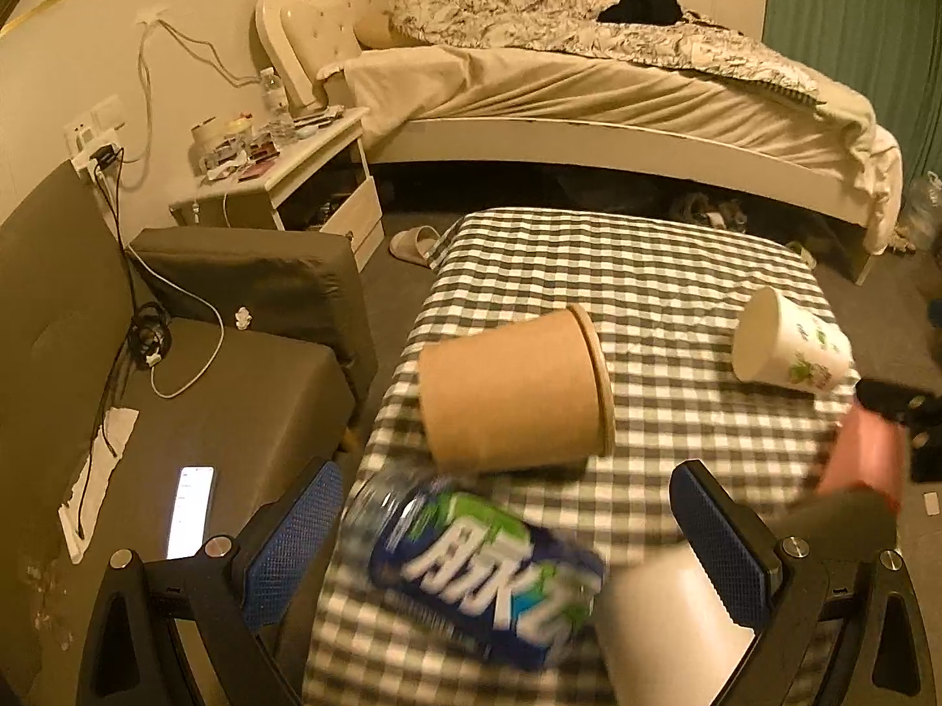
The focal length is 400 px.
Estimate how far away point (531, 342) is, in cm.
19.2
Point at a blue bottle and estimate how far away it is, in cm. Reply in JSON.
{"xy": [496, 582], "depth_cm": 13.5}
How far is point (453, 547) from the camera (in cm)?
14.4
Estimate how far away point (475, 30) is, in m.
0.976
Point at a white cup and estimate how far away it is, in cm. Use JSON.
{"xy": [781, 345], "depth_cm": 21.5}
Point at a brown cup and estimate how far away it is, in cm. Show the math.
Position in the image: (518, 395)
Edge pixels: (422, 418), (608, 375)
Size in pixels = √((608 − 422)² + (418 − 375)²) = 191 px
Physical size ≈ 8.8 cm
Distance from the camera = focal length × physical size / size in pixels = 400 × 8.8 / 191 = 18.4 cm
